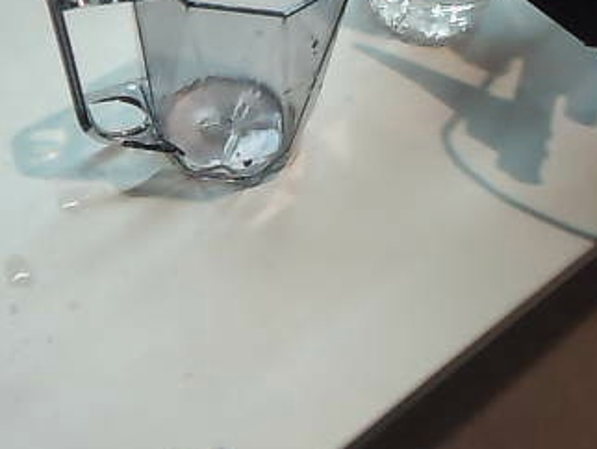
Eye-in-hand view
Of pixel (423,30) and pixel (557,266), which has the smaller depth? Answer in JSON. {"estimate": "pixel (557,266)"}
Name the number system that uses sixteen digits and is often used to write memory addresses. Hexadecimal
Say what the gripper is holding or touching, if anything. Nothing that can be seen
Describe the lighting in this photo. Strong light from one side casts distinct shadows across the pale surface.
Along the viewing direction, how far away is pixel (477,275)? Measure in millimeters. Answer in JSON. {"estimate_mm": 340}
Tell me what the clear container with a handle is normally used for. It is normally used for holding and pouring or drinking liquids.
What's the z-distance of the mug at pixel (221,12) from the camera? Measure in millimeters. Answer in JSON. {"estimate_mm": 257}
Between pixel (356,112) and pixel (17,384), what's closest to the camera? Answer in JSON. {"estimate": "pixel (17,384)"}
